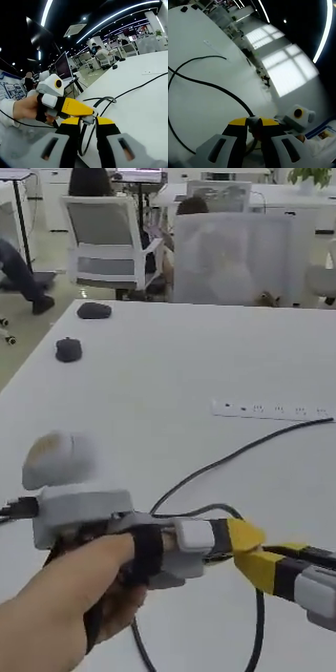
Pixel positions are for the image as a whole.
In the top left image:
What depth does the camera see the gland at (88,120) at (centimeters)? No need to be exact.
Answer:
11
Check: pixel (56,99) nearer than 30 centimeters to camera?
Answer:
yes
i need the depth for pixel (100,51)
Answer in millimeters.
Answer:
2320
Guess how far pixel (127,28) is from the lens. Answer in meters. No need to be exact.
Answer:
1.99
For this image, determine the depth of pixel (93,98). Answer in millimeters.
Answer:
473
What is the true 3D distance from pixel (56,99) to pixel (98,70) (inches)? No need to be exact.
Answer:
173
